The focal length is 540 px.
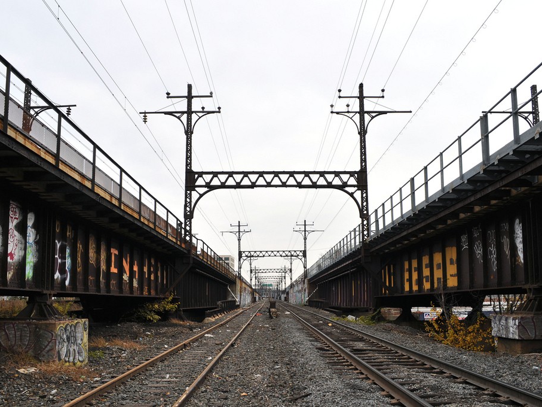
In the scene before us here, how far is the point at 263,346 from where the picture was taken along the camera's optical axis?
17561 millimetres

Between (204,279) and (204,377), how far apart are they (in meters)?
31.7

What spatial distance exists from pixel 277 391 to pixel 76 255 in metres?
7.63

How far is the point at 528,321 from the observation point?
41.1 ft

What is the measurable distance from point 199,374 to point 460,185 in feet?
27.3

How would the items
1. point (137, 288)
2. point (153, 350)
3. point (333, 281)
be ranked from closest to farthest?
point (153, 350) → point (137, 288) → point (333, 281)

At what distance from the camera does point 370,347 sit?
16.0 meters

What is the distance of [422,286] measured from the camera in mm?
22334

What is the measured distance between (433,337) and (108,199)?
14327mm

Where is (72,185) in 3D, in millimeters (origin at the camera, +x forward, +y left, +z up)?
(11489, 4232, 376)

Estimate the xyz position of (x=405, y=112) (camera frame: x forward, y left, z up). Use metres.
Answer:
(33.48, -8.31, 5.63)

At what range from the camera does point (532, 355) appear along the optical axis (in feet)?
39.5

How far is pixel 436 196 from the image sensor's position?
1651 centimetres

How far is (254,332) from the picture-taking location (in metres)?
24.5

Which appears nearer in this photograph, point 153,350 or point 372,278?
point 153,350

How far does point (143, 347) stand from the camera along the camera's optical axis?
16874mm

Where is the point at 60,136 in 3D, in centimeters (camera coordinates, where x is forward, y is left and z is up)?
(1135, 445, 140)

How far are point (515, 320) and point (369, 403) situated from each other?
643cm

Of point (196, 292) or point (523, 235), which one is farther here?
point (196, 292)

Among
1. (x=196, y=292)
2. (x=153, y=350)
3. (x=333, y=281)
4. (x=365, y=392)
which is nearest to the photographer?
(x=365, y=392)

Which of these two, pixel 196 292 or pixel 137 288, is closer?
pixel 137 288

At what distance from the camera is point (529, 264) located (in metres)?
12.9

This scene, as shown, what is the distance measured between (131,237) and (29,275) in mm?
8095
